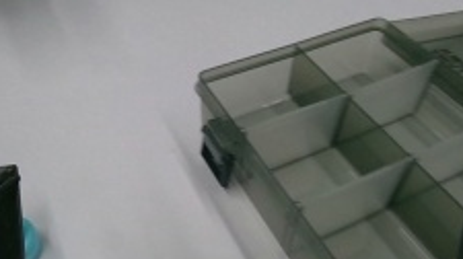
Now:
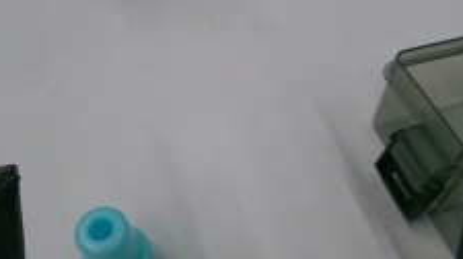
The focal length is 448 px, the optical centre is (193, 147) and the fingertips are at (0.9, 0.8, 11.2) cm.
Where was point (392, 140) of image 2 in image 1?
[204, 133]
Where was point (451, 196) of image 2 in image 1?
[245, 165]
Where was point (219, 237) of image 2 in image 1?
[89, 218]
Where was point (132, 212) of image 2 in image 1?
[25, 209]
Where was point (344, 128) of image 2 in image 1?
[183, 132]
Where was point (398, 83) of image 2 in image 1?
[203, 94]
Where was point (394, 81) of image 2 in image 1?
[201, 93]
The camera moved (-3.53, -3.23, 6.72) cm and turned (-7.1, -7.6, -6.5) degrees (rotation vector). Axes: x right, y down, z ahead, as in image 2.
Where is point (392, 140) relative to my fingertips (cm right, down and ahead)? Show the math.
Match in image 1: (204, 133)
Lens distortion: small
Corrected for the turn = (204, 133) rotated by (7.1, 7.6, 6.5) degrees = (269, 81)
Shift in x = 269 - 392 = -123 px
Pixels from centre = 269 - 193 = 76 px
Depth = (focal length * move right - pixels from centre * move ahead) / shift = (448 * (-3.53) - 76 * 6.72) / (-123) = (-1581.44 - 510.72) / (-123) = -2092.16 / (-123) = 17.0 cm
Right of the camera = (x - centre x) * depth / focal length = (392 - 193) * 17.0 / 448 = 7.6 cm
Down from the camera = (y - centre y) * depth / focal length = (140 - 147) * 17.0 / 448 = -0.3 cm
From the fingertips = (right, down, depth) - fingertips = (7.6, -0.3, 17.0) - (0.9, 0.8, 11.2) = (6.7, -1.1, 5.8) cm
Between the fingers? no
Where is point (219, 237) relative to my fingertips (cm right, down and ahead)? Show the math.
Match in image 1: (89, 218)
Lens distortion: small
Corrected for the turn = (89, 218) rotated by (7.1, 7.6, 6.5) degrees = (147, 153)
Shift in y = 153 - 237 = -84 px
Pixels from centre = 153 - 147 = 6 px
Depth = (focal length * move down - pixels from centre * move ahead) / shift = (448 * (-3.23) - 6 * 6.72) / (-84) = (-1447.04 - 40.32) / (-84) = -1487.36 / (-84) = 17.7 cm
Right of the camera = (x - centre x) * depth / focal length = (219 - 193) * 17.7 / 448 = 1.0 cm
Down from the camera = (y - centre y) * depth / focal length = (237 - 147) * 17.7 / 448 = 3.6 cm
From the fingertips = (right, down, depth) - fingertips = (1.0, 3.6, 17.7) - (0.9, 0.8, 11.2) = (0.1, 2.8, 6.5) cm
Between the fingers? no
